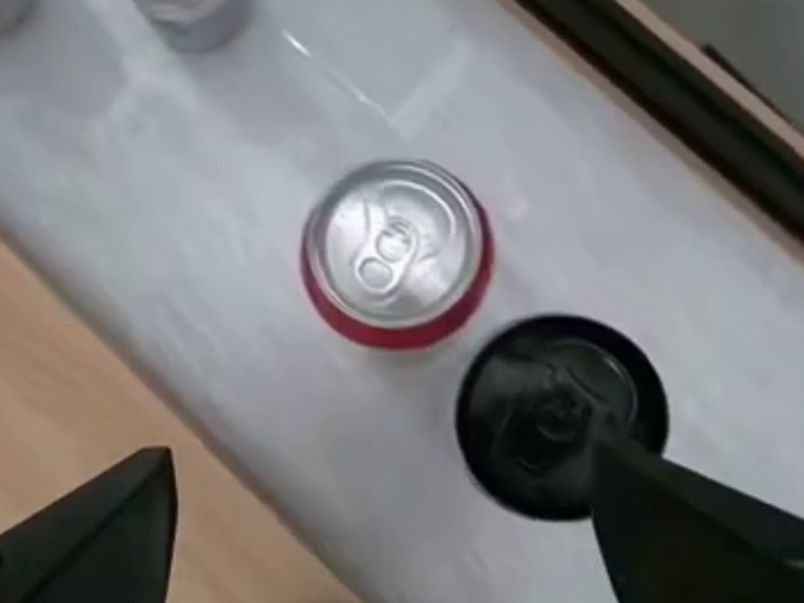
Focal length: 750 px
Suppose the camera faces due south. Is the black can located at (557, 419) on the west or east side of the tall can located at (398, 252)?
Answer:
West.
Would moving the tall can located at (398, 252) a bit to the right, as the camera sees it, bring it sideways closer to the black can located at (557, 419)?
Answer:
Yes.
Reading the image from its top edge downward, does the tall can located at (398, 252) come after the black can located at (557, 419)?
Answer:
No.
